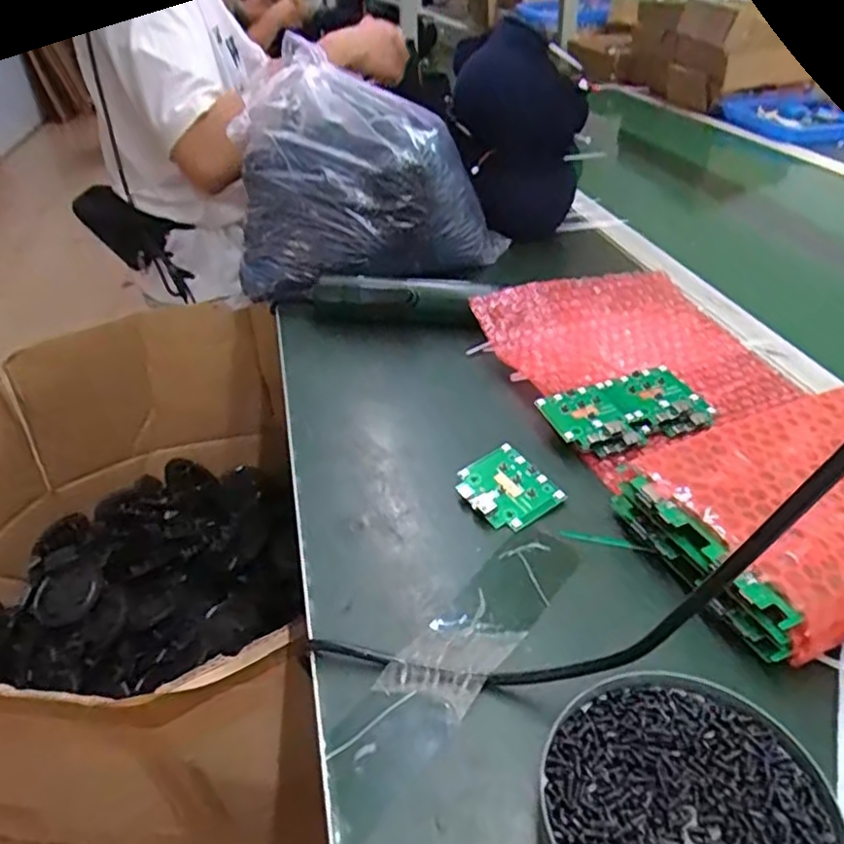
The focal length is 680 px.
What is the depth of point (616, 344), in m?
0.514
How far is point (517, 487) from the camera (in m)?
0.437
